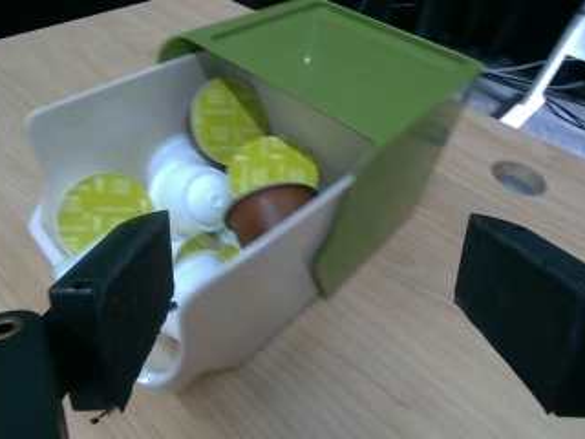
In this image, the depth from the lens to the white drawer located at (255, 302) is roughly 18 centimeters.
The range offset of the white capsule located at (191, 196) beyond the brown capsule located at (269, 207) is 3 centimeters.
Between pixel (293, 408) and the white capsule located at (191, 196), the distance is 13 centimeters.
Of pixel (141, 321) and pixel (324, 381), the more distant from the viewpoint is pixel (324, 381).
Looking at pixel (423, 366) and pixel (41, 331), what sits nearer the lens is pixel (41, 331).
